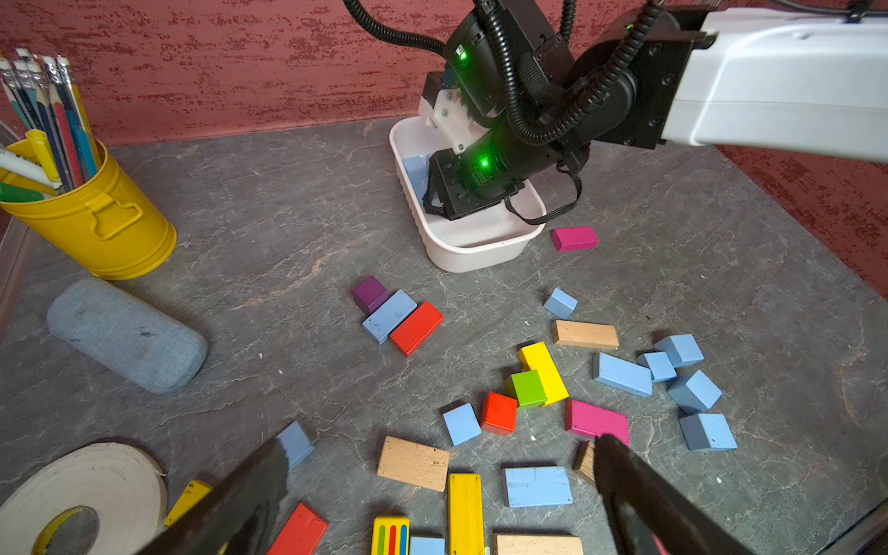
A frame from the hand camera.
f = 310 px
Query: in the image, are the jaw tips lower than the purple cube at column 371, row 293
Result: Yes
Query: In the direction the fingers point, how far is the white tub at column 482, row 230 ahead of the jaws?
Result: 37.1 cm
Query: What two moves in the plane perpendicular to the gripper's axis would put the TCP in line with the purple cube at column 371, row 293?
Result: Left: 7.8 cm, down: 8.9 cm
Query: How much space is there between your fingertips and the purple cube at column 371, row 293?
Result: 27.1 cm
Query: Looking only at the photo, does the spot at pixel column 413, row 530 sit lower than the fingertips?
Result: Yes
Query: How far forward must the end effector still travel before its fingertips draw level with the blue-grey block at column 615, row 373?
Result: 20.5 cm
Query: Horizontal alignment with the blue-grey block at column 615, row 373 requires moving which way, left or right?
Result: Right
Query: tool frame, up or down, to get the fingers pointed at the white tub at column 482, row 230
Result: Down
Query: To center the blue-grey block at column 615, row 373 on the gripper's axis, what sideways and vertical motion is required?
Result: Right: 19.8 cm, down: 16.4 cm
